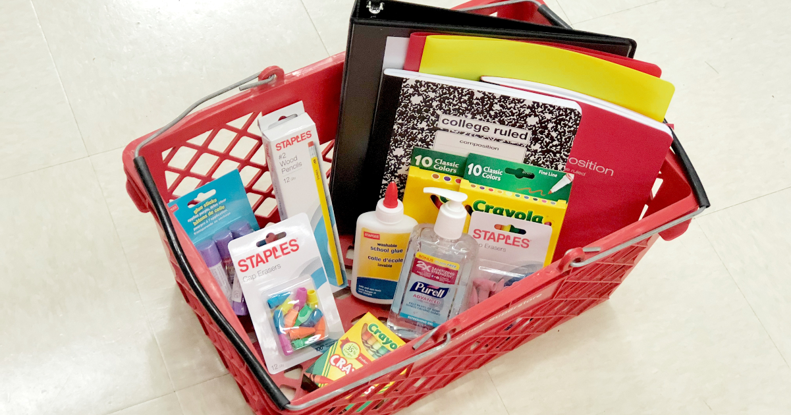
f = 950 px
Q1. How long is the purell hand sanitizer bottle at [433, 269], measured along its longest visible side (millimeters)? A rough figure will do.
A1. 155 mm.

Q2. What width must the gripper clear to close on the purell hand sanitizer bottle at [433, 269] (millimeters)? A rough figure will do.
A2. 66 mm.

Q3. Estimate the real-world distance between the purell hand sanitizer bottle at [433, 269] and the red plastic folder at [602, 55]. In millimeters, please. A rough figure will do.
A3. 268 mm.

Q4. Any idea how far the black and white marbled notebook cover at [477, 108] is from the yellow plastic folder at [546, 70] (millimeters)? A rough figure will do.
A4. 76 mm.

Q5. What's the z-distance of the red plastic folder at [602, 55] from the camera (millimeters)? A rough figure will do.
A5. 921 mm.

